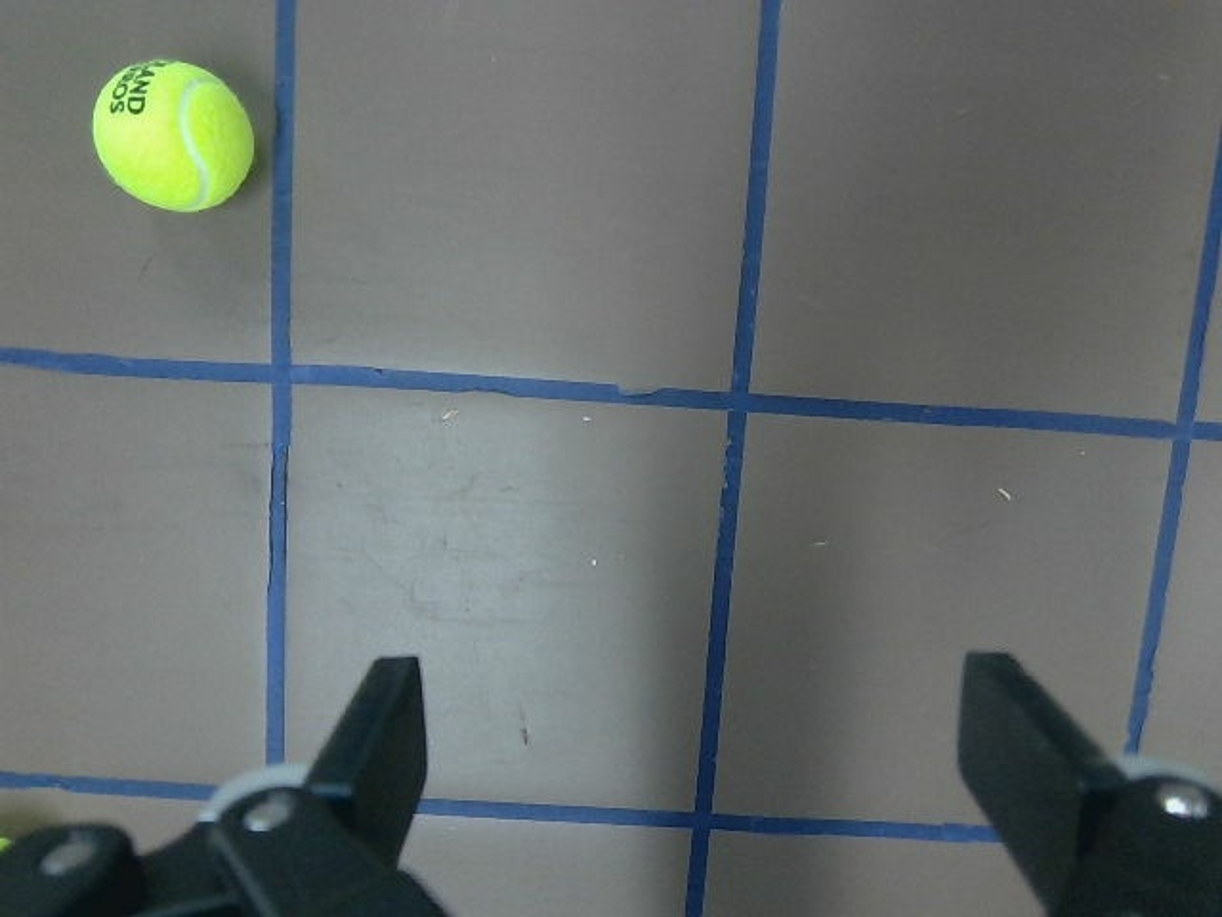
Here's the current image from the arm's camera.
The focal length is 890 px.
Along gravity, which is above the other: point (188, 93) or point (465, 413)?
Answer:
The one that's higher is point (188, 93).
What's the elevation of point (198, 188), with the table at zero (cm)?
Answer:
Relative to the table, the height of point (198, 188) is 4.6 cm.
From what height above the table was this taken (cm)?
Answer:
The camera is 46.6 cm above the table.
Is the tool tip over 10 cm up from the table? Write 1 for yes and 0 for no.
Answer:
1
